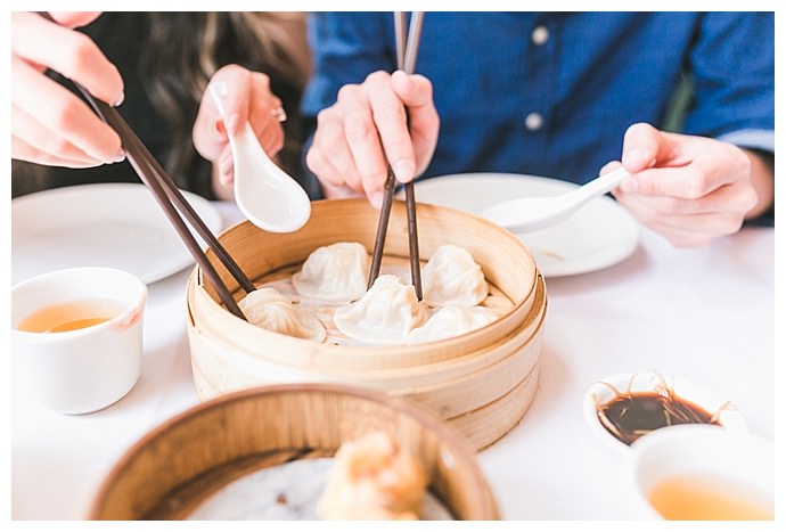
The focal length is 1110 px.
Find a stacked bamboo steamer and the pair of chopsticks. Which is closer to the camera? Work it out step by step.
Stacked bamboo steamer: pixel (416, 370), depth ≈ 54.6 cm
Pair of chopsticks: pixel (172, 203), depth ≈ 62.1 cm
Depths: 54.6 < 62.1
Answer: stacked bamboo steamer
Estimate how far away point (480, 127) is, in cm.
100.8
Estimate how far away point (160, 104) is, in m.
1.024
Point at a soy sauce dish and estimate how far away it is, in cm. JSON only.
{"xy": [653, 407], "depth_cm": 60.6}
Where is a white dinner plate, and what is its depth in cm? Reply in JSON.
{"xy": [554, 242], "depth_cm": 82.4}
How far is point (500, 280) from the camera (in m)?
0.691
